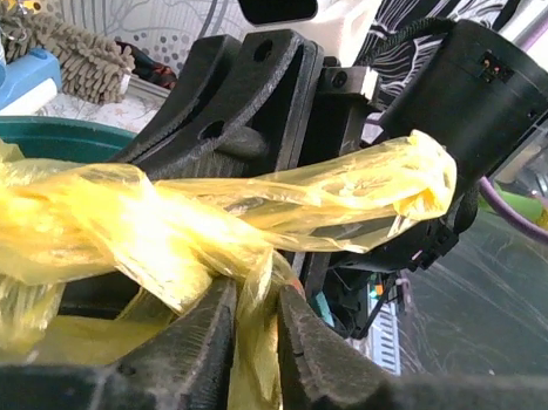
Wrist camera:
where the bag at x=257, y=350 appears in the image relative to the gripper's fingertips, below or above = below
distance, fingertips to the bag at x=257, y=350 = 25 mm
